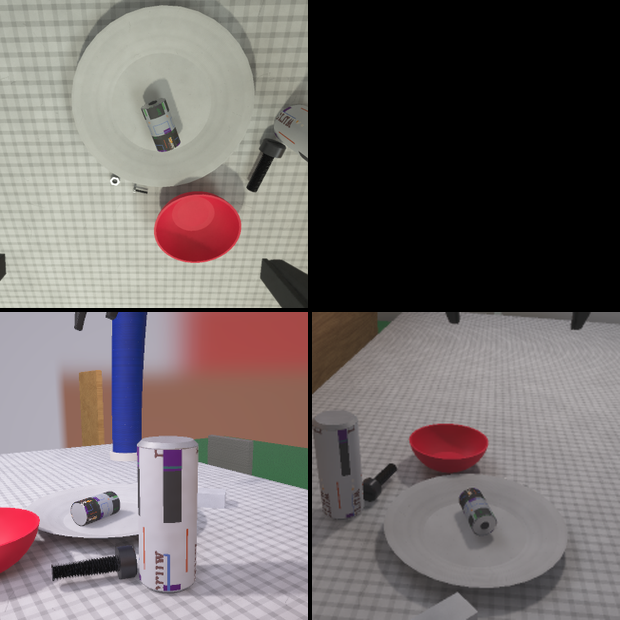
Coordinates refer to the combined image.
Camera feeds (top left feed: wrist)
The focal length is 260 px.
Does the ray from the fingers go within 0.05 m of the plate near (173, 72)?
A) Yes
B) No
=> B
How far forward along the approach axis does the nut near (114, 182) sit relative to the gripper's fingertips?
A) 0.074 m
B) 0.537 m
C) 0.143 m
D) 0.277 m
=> D
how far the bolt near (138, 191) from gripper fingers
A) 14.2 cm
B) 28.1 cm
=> B
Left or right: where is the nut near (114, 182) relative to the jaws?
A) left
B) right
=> A
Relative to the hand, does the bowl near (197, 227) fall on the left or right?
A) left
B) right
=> B
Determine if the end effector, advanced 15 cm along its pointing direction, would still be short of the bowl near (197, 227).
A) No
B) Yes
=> B
